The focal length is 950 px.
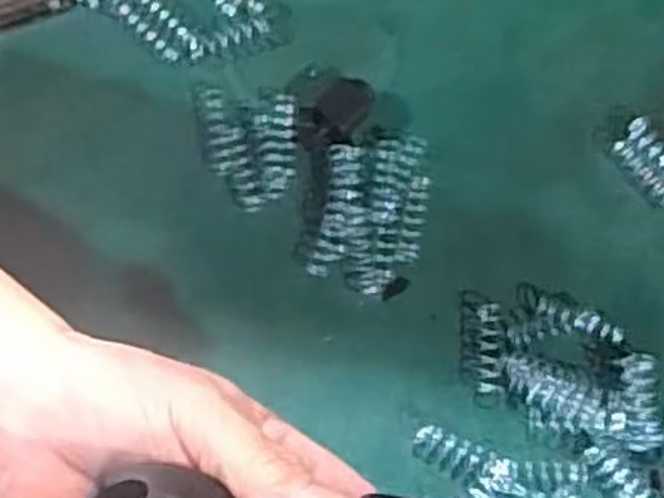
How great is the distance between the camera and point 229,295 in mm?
417

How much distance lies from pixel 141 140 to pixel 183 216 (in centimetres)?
4.2

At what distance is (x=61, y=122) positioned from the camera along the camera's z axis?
435 mm

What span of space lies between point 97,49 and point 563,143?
21.9 cm

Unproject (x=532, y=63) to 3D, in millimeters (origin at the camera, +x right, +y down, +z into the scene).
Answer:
(92, -85, 462)

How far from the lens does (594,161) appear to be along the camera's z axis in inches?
17.65

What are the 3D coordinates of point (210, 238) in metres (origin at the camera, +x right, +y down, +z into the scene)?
(-0.055, -0.004, 0.424)

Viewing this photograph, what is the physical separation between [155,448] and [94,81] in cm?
22.9

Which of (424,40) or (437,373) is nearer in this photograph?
(437,373)

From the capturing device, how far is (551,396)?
0.406 m

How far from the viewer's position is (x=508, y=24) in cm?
46.6

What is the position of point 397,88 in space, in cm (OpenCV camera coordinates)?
(2.9, -7.3, 45.1)

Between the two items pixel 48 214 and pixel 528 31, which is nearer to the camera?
pixel 48 214

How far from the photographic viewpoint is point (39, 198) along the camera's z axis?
423 mm

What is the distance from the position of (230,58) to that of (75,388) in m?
0.212

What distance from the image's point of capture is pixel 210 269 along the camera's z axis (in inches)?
16.49

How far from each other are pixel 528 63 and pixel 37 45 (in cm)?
22.8

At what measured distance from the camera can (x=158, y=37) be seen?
448mm

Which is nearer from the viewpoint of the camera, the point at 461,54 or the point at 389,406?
the point at 389,406

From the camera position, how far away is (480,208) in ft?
1.435

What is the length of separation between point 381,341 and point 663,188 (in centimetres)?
14.4
